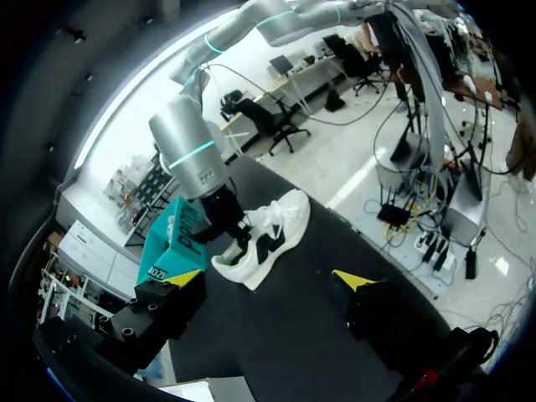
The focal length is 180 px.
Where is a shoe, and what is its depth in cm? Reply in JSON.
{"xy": [278, 224], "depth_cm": 40.9}
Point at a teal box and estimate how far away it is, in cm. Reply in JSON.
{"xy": [185, 255], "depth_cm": 50.7}
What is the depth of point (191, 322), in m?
0.44
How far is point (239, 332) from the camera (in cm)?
34.2
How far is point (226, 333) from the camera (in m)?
0.35
